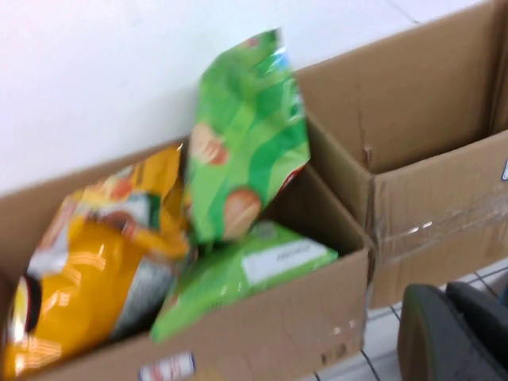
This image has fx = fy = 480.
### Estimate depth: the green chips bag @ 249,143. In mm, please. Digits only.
367

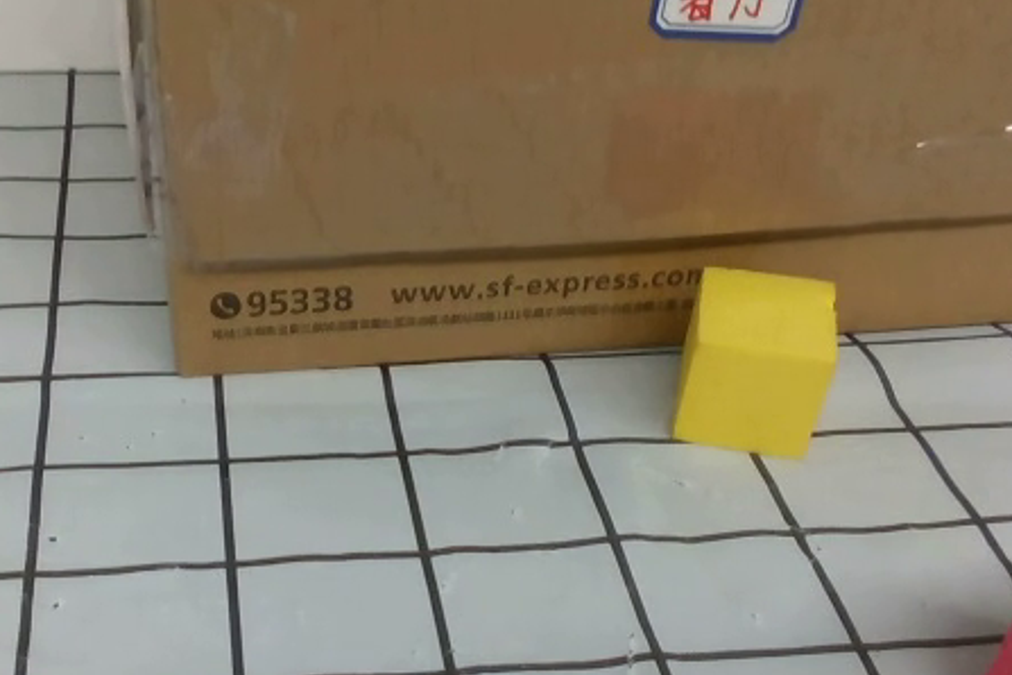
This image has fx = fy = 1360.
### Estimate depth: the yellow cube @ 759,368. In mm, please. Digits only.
357

